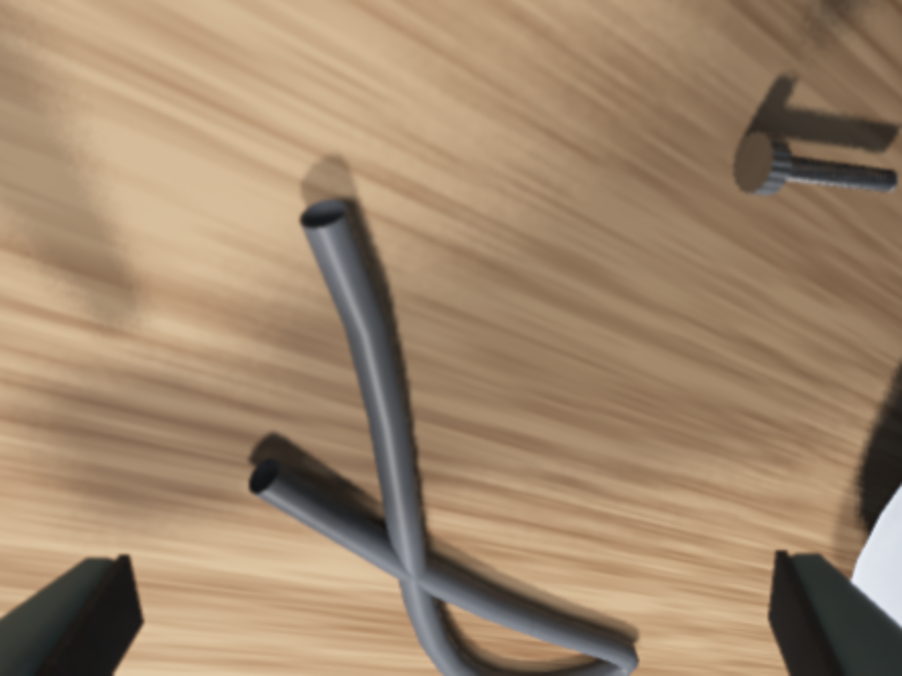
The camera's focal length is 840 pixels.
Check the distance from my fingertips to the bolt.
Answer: Distance is 7.6 cm.
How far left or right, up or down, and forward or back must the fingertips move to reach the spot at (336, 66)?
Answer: 1.4 cm to the left, 6.6 cm up and 1.7 cm forward.
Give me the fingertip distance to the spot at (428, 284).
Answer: Distance is 4.5 cm.
